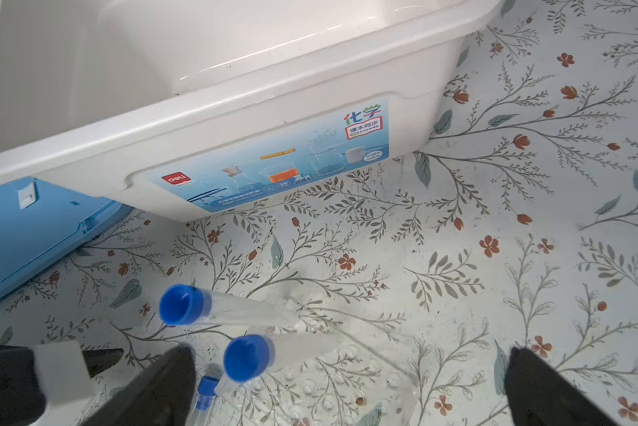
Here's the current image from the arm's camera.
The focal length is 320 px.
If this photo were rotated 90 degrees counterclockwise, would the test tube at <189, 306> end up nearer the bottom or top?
bottom

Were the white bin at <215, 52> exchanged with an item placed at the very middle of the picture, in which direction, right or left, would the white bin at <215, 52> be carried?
right

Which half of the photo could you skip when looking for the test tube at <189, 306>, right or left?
right

